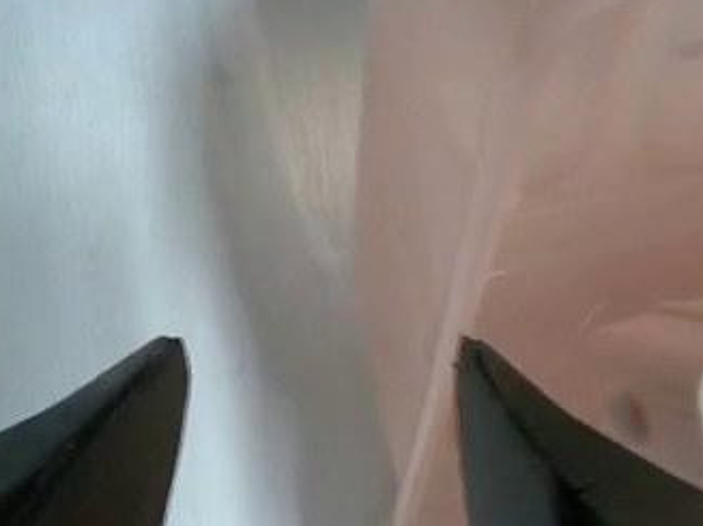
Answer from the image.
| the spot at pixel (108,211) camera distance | 35.2 cm |
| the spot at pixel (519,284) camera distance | 38.6 cm |
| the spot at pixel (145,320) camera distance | 36.0 cm |
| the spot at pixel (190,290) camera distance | 36.2 cm |
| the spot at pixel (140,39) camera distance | 34.9 cm |
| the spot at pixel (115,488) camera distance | 10.9 cm |
